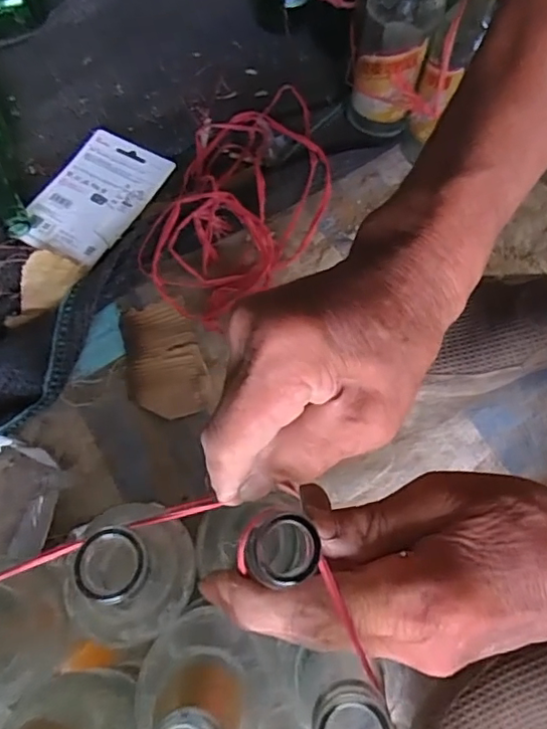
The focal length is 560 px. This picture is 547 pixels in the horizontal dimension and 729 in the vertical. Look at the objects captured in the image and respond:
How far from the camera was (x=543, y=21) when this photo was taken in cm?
24.5

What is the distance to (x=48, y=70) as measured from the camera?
653 mm

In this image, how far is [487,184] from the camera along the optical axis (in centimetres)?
24.3

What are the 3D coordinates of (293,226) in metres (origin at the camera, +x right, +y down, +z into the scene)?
(0.021, -0.145, 0.570)

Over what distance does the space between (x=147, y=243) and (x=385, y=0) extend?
312mm

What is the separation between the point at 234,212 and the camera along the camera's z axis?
21.67 inches

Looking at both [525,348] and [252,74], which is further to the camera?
[252,74]

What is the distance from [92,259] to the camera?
554mm

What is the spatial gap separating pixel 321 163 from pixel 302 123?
74 millimetres

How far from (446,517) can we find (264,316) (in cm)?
11.3

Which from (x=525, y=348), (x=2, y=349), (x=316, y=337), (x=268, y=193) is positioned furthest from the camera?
(x=268, y=193)

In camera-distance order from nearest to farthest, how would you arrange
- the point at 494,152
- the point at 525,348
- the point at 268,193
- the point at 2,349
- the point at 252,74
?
1. the point at 494,152
2. the point at 525,348
3. the point at 2,349
4. the point at 268,193
5. the point at 252,74

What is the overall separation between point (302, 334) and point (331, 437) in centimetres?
4.7

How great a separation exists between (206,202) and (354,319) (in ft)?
1.155

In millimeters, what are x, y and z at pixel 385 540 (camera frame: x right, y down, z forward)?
(47, 72, 241)

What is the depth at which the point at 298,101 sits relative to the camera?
607 mm

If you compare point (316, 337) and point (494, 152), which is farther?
point (494, 152)

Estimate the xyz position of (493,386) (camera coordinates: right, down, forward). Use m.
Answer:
(0.194, 0.018, 0.488)

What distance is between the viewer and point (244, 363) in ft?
0.729

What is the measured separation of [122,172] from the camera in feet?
1.969

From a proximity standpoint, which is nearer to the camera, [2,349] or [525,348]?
[525,348]

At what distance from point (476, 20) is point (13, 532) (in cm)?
56.5

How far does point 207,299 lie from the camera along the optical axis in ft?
1.726
